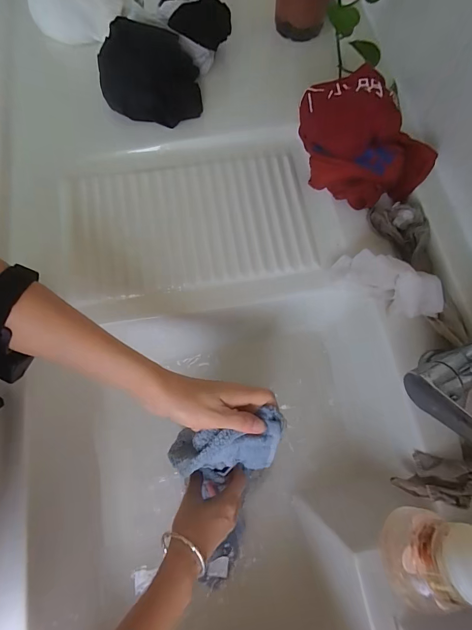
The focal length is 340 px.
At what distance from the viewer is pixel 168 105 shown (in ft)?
1.651

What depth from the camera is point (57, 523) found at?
0.464 meters

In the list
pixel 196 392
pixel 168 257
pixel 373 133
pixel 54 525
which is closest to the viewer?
pixel 196 392

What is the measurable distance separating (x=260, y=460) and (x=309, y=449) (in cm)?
19.0

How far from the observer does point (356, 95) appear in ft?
1.351

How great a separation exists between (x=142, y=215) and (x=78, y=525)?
46.8cm

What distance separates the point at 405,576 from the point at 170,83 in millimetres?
604

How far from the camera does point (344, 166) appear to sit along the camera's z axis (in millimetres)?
429

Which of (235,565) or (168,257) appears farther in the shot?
(168,257)

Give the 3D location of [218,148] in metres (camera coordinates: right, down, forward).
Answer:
(-0.027, -0.251, 0.516)

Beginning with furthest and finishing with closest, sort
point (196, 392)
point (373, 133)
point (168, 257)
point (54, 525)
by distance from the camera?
1. point (168, 257)
2. point (54, 525)
3. point (373, 133)
4. point (196, 392)

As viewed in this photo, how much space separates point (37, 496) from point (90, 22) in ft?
2.414

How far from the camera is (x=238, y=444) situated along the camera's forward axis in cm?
33.5

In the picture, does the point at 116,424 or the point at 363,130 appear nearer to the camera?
the point at 363,130

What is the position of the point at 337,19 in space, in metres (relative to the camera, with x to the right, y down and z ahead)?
(0.138, -0.400, 0.462)

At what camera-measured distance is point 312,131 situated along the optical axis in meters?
0.453

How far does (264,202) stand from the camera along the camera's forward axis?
567 mm

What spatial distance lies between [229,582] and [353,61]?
0.761 metres

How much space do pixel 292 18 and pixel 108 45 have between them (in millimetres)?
308

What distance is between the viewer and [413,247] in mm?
428

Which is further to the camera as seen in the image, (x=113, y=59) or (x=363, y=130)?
(x=113, y=59)

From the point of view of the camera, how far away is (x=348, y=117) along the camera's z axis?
1.390 ft

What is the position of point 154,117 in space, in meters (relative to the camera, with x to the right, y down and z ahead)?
(-0.120, -0.291, 0.504)
